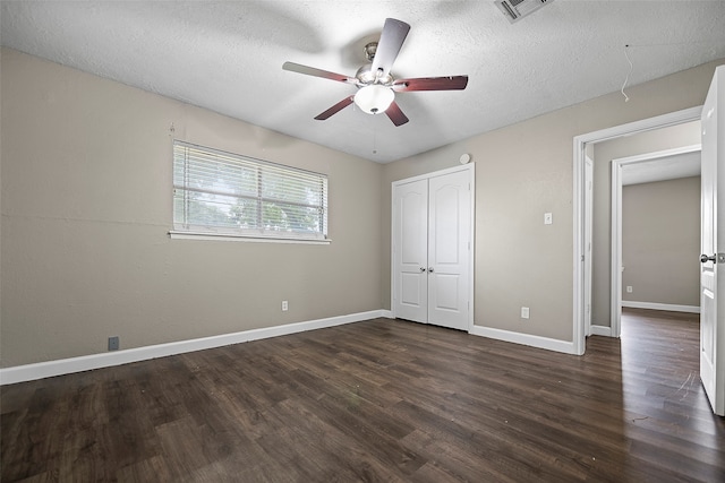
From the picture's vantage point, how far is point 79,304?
2.56m

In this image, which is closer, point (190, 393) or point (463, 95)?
point (190, 393)

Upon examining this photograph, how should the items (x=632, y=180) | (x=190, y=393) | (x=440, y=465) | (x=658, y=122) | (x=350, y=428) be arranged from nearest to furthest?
1. (x=440, y=465)
2. (x=350, y=428)
3. (x=190, y=393)
4. (x=658, y=122)
5. (x=632, y=180)

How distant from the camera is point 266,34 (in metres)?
2.17

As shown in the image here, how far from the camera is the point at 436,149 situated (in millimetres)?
4418

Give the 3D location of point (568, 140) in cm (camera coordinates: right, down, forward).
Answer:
(217, -106, 318)

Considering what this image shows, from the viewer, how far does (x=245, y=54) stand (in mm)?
2383

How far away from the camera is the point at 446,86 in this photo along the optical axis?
2.17m

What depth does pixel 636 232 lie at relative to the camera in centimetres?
653

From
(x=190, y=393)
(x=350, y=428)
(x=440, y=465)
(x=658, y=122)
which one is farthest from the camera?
(x=658, y=122)

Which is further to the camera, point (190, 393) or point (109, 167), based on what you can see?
point (109, 167)

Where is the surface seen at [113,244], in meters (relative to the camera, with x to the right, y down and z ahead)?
(-2.25, 0.03, 2.73)

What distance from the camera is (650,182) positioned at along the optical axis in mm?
6355

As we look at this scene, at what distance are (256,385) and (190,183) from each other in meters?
2.18

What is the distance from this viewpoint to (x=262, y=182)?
146 inches

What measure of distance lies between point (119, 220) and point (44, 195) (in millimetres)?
505

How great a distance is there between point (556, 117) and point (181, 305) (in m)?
4.43

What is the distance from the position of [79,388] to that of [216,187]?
82.5 inches

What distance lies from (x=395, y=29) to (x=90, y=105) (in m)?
2.73

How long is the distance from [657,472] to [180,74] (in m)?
4.07

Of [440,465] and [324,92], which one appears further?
[324,92]

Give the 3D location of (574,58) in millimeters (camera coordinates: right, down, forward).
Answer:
(1676, -1448, 2381)

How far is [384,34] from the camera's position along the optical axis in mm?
1766
